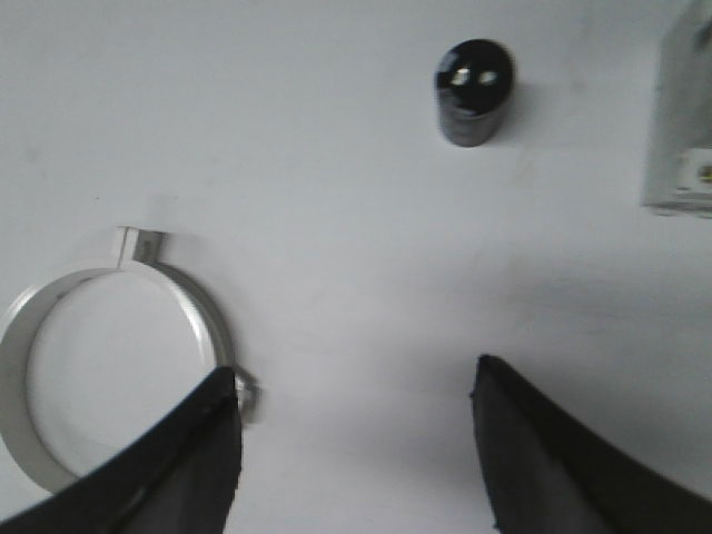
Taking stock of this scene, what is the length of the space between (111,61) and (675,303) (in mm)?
304

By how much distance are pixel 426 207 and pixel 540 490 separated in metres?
0.191

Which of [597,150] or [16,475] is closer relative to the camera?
[597,150]

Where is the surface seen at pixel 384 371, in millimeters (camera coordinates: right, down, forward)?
(15, 55, 259)

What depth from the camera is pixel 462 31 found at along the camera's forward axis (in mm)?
267

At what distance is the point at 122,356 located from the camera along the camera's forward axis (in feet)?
0.927

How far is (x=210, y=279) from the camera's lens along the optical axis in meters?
0.278

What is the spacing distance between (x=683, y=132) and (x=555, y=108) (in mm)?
60

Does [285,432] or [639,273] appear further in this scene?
[285,432]

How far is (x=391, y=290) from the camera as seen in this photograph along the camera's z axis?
0.860 ft

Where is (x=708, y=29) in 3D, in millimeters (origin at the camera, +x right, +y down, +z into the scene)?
(125, -79, 194)

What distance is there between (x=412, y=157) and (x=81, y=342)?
0.638ft

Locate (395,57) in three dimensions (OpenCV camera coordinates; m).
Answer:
(0.021, -0.097, 0.272)

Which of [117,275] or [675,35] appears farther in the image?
[117,275]

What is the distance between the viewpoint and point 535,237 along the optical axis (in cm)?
25.2

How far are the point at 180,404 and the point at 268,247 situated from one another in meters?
0.183

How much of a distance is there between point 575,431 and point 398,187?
19.2 cm

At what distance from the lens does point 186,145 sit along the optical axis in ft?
0.943

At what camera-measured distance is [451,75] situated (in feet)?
0.709

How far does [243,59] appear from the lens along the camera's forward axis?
28.6 centimetres

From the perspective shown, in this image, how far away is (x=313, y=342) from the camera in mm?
266
